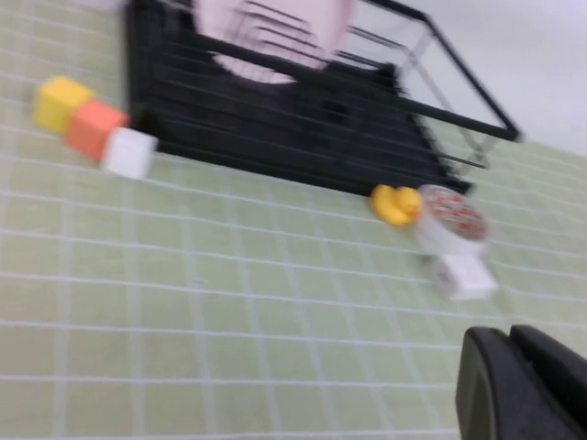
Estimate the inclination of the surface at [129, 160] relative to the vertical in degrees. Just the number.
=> 13
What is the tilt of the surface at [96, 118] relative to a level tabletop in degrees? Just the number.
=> 5
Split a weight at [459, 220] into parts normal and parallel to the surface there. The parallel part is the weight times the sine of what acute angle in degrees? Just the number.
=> 31
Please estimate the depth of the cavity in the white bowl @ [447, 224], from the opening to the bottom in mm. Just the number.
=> 23
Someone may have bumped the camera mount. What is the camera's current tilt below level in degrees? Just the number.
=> 37
